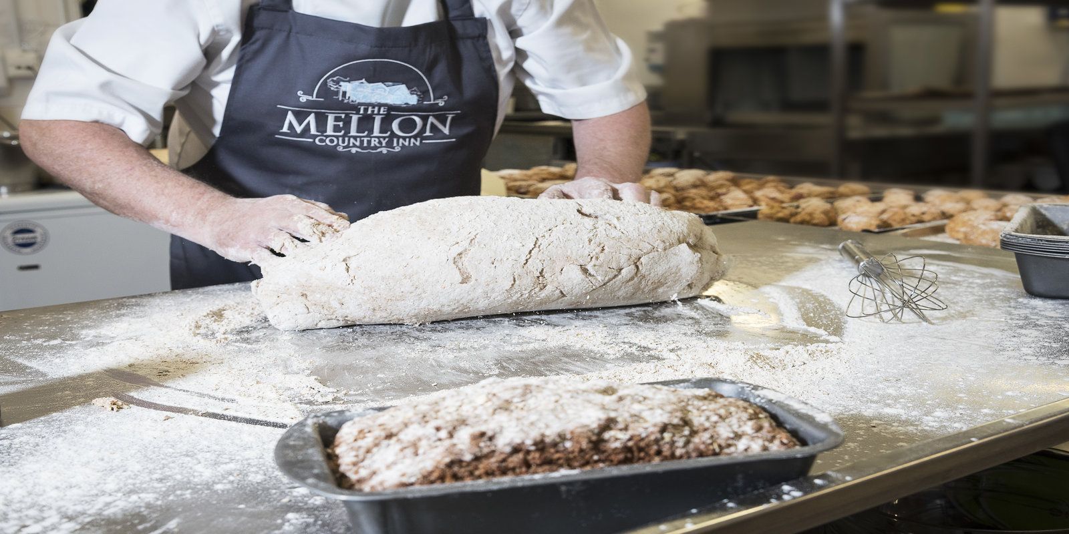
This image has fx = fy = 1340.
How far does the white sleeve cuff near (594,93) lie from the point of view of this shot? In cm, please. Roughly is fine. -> 189 cm
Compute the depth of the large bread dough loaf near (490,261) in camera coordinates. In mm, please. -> 1362 mm
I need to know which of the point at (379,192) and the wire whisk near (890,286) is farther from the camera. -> the point at (379,192)
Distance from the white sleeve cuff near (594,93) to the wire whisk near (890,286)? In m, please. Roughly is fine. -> 0.61 m
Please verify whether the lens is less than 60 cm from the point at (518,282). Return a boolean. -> false
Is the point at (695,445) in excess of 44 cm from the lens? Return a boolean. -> true
